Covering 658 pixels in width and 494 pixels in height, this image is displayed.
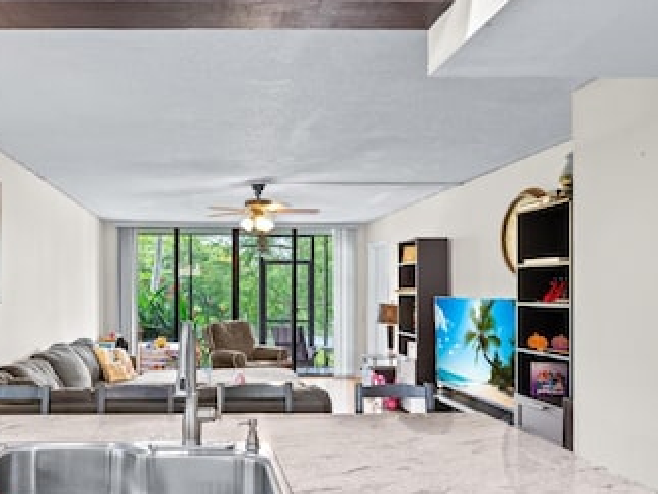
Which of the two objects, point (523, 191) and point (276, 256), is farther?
point (276, 256)

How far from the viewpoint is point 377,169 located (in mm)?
6074

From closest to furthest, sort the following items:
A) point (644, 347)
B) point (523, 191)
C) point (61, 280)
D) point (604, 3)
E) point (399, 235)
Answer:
1. point (604, 3)
2. point (644, 347)
3. point (523, 191)
4. point (61, 280)
5. point (399, 235)

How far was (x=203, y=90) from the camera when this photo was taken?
11.7ft

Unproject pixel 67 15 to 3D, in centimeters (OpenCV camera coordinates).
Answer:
(-84, -75, 220)

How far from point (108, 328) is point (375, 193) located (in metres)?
4.68

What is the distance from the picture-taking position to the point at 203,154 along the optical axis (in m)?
5.22

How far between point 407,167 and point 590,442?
9.26 feet

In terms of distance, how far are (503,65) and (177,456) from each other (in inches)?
62.8

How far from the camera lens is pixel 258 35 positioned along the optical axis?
113 inches

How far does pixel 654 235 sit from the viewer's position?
335 centimetres

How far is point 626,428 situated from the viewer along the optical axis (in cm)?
352

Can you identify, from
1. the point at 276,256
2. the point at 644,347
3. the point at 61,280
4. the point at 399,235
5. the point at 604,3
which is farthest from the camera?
the point at 276,256

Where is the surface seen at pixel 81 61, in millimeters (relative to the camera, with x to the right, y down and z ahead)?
(-1102, -828, 3042)

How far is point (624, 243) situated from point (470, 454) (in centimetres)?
186

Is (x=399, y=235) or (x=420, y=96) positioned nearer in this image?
(x=420, y=96)

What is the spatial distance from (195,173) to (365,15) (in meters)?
3.84

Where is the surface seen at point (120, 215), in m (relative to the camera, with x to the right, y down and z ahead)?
(-2.80, -0.43, 9.13)

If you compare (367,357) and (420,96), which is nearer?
(420,96)

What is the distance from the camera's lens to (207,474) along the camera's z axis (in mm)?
1964

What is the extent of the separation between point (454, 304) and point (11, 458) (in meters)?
5.47

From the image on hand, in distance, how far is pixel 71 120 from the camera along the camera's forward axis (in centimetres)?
404

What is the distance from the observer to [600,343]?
3757 millimetres
